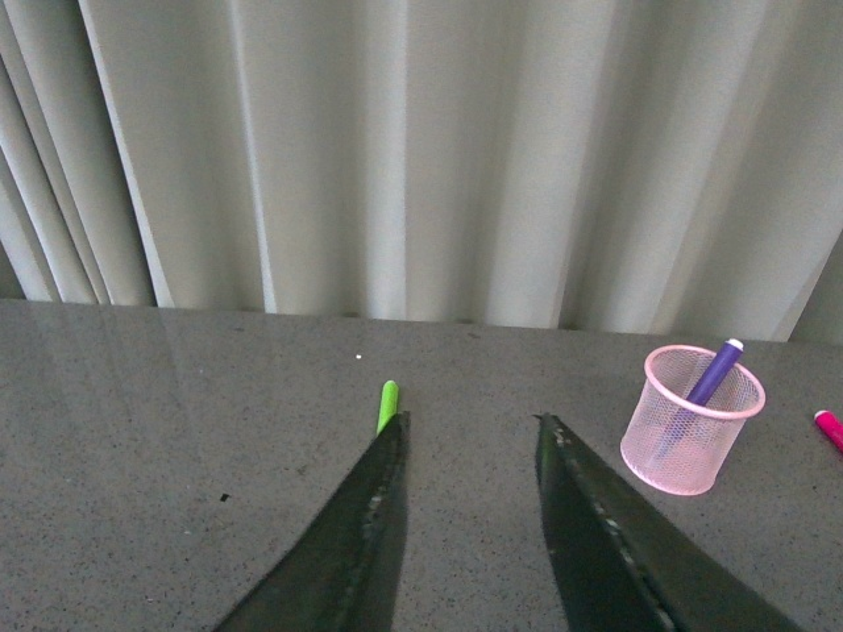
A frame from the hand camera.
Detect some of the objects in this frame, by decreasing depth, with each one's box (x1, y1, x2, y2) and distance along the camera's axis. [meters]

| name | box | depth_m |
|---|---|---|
| pink marker | [814, 411, 843, 452] | 0.510 |
| purple marker | [649, 338, 743, 465] | 0.427 |
| pink mesh cup | [620, 345, 765, 495] | 0.414 |

